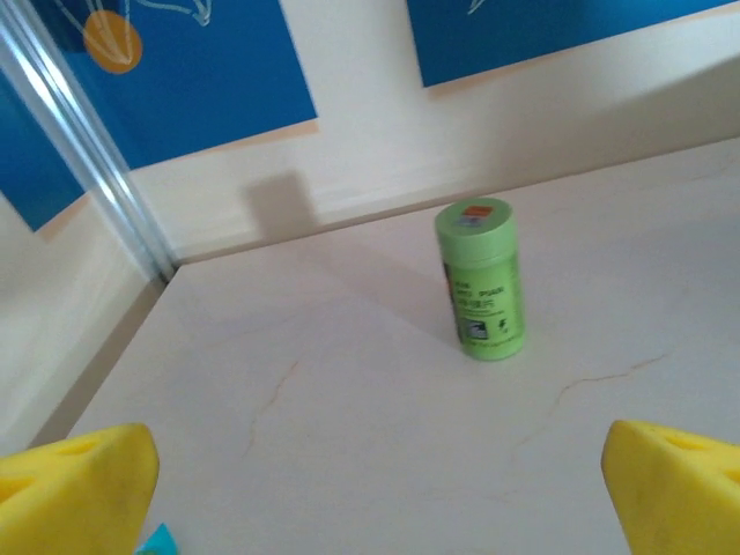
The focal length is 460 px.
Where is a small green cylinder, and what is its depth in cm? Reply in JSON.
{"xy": [480, 278], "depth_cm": 28.5}
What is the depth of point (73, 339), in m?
0.478
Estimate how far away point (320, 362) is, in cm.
37.6
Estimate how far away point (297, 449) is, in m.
0.310
